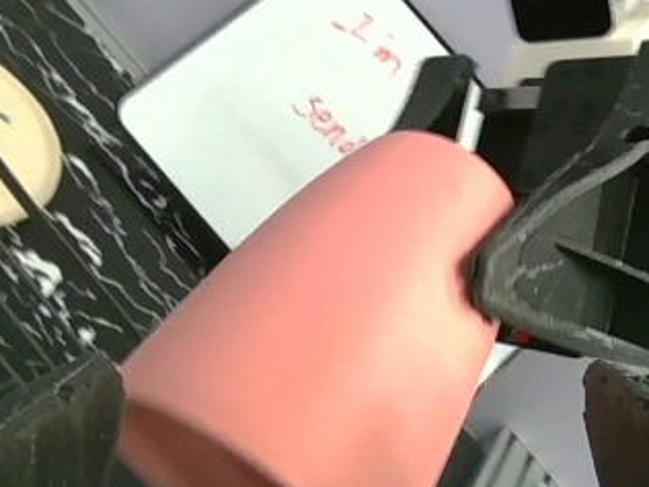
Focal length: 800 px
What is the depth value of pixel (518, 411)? Approximately 87.6 centimeters
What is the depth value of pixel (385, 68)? Approximately 77.4 centimeters
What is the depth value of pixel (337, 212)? Approximately 19.0 centimeters
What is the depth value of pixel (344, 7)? Approximately 78.2 centimeters
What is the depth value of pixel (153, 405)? Approximately 16.1 centimeters
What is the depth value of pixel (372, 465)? Approximately 15.9 centimeters
